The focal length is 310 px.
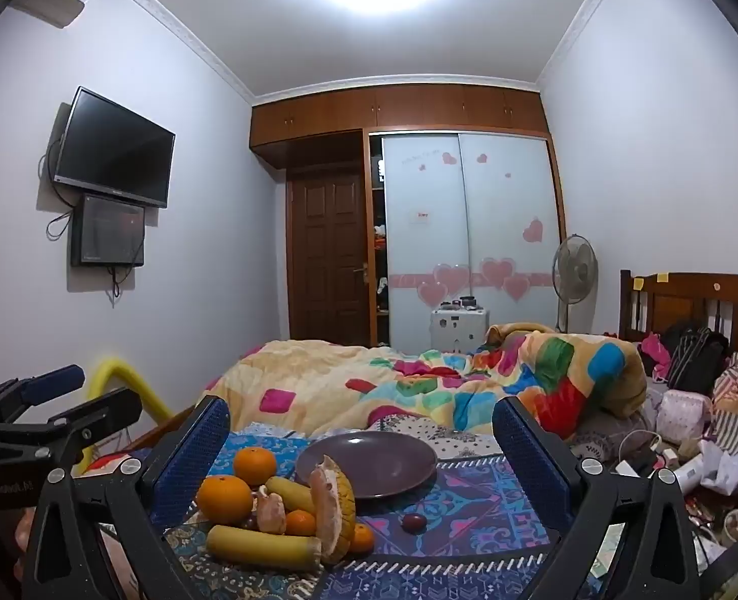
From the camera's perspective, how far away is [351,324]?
295.8 centimetres

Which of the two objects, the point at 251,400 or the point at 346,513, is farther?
the point at 251,400

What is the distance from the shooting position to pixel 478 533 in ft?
0.799

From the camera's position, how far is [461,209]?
221.6cm

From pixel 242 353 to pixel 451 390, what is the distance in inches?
76.73

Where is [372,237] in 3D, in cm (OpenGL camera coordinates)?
(2.3, 46.2, -229.9)

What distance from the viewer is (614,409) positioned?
23.34 inches

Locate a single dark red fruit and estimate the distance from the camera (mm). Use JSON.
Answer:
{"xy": [414, 522], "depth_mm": 262}

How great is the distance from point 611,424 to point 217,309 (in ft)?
7.252

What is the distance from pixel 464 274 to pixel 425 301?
0.351 m

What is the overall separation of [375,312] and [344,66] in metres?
2.007

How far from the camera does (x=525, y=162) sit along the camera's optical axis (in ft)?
6.887

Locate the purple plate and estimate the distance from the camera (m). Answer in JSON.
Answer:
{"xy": [399, 458], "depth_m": 0.423}

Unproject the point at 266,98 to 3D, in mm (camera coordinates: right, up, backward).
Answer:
(-901, 1836, -2293)

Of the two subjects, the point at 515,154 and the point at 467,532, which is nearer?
the point at 467,532

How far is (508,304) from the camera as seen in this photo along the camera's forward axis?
2.172 meters

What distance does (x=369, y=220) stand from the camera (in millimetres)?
2295

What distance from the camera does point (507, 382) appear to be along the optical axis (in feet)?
2.954

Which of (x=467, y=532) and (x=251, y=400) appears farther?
(x=251, y=400)
